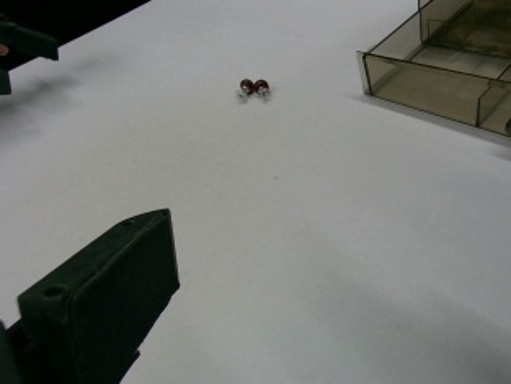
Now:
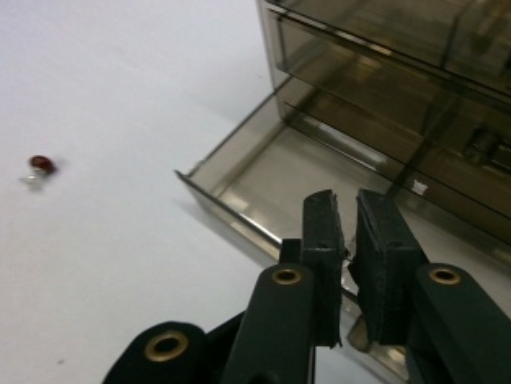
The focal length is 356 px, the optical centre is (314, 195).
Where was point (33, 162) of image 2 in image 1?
[242, 83]
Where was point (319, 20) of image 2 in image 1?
out of view
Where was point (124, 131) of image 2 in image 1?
[299, 67]
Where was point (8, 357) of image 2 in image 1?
[240, 177]
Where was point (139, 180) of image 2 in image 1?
[315, 89]
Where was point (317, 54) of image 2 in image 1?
out of view
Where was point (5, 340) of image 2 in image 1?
[237, 170]
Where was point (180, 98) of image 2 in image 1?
[337, 47]
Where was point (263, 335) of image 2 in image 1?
on the gripper
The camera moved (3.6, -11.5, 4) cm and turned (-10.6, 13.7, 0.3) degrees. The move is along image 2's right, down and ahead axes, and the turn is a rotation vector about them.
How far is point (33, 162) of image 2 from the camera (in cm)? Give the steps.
Match in image 1: (242, 83)
Lens distortion: small
Without the rotation = (242, 83) rotated by (10.6, -13.7, -0.3) degrees = (135, -8)
Parallax in y = -8 - 162 = -170 px
Pixels from centre = -8 - 195 = -203 px
Depth = (focal length * move down - pixels from centre * move ahead) / parallax = (356 * (-11.5) - (-203) * 4) / (-170) = (-4094 - (-812)) / (-170) = -3282 / (-170) = 19.3 cm
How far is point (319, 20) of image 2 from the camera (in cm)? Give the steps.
Match in image 1: out of view, so can't triangulate
Depth by eye: about 13.8 cm
